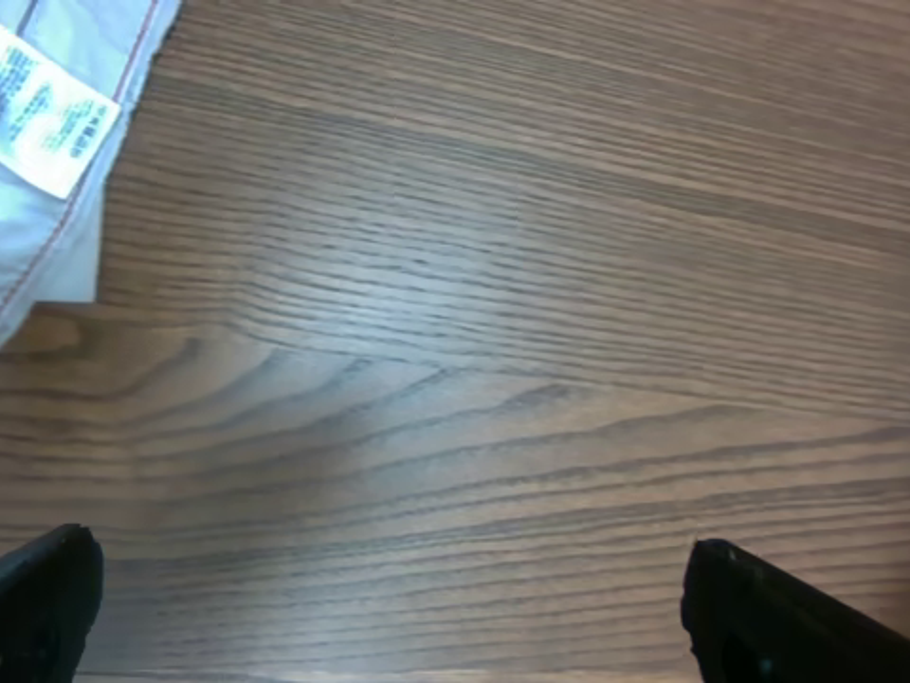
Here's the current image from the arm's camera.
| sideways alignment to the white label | Left by 11 cm |
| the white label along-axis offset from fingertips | 13 cm |
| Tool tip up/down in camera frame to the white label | Up |
